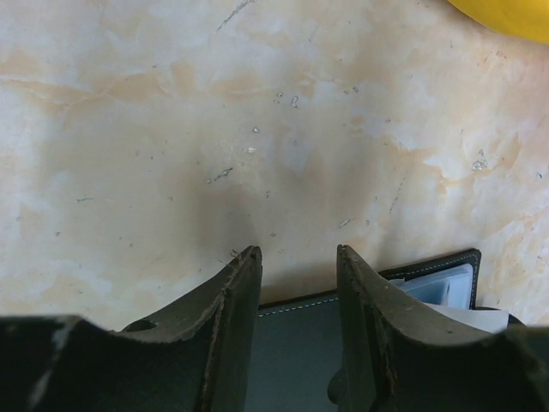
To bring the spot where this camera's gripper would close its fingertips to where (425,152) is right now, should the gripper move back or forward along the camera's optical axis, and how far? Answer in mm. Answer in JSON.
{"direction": "forward", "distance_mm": 25}

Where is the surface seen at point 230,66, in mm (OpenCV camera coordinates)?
(-15, -49, 130)

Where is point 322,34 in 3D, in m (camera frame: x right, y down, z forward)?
(0.018, -0.065, 0.139)

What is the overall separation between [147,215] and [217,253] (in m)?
0.031

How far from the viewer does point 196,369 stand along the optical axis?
0.061m

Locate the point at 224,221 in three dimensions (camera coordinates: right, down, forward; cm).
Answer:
(-1.9, 0.6, 14.5)

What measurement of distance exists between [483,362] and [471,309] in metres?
0.198

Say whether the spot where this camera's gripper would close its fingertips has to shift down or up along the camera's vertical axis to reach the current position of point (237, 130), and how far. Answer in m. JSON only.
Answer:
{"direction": "up", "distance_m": 0.047}

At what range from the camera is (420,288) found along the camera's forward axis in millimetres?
189

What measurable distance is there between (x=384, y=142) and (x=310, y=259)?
0.204ft

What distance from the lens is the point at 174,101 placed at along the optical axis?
12.6cm

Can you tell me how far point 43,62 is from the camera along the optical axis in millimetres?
110

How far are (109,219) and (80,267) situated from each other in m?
0.019

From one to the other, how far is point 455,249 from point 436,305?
3.4 centimetres

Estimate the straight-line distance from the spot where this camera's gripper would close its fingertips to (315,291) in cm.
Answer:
3.2

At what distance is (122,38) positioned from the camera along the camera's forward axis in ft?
0.380

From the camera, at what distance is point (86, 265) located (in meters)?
0.130

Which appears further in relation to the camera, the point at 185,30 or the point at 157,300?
the point at 157,300

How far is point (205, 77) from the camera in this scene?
12.8cm

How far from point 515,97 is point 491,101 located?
2.0cm

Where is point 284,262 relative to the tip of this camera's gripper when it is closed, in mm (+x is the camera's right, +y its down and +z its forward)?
(-4, 5, 11)

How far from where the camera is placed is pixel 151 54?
12.0cm

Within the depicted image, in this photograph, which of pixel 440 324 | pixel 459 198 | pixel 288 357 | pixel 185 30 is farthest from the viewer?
pixel 459 198

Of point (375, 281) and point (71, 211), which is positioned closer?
point (375, 281)

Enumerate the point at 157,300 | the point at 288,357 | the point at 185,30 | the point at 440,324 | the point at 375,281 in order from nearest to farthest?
the point at 440,324 < the point at 375,281 < the point at 185,30 < the point at 157,300 < the point at 288,357

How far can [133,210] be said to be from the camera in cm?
13.1

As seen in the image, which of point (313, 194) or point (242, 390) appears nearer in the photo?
point (242, 390)
